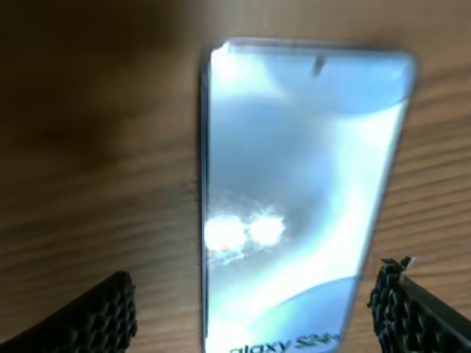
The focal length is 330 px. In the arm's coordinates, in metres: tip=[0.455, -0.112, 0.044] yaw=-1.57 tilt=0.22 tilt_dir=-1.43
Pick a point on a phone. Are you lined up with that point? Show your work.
Phone: at (299, 184)
Going straight down, the gripper lands at: (220, 215)
Error right in the picture ≈ 0.033 m
Error up in the picture ≈ 0.011 m
Picture right, in the arm's axes = (cos(yaw), sin(yaw)) = (cos(-1.57), sin(-1.57)) = (0.001, -1.000)
Picture up, in the arm's axes = (-sin(yaw), cos(yaw)) = (1.000, 0.001)
Move = error right * picture right + error up * picture up = 0.033 * (0.001, -1.000) + 0.011 * (1.000, 0.001) = (0.011, -0.033) m
New position = tip + move = (0.455, -0.112) + (0.011, -0.033) = (0.466, -0.145) m
Length of the move = sqrt(0.011^2 + (-0.033)^2) = 0.035 m
Lined up (within 0.02 m)? 0.035 >= 0.02, so no
